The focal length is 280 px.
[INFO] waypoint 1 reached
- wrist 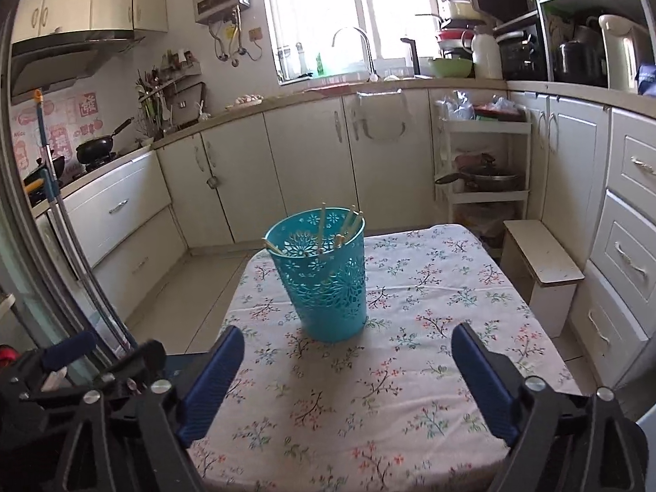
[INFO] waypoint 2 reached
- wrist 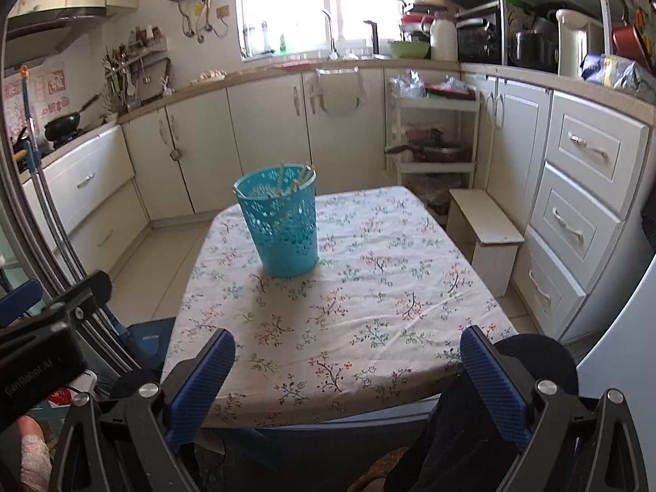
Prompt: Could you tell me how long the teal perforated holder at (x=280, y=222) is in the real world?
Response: 0.202 meters.

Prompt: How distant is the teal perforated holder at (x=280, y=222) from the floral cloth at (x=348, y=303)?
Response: 0.156 meters.

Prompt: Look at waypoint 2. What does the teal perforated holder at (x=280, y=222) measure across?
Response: 0.111 meters.

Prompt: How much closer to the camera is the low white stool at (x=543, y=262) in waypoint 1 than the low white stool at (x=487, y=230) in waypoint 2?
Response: 0.138 meters.

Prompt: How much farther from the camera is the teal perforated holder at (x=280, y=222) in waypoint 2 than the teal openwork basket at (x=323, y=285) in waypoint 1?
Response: 0.068 meters.

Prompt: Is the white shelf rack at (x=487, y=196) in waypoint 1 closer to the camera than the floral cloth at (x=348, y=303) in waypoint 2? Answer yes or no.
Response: No.

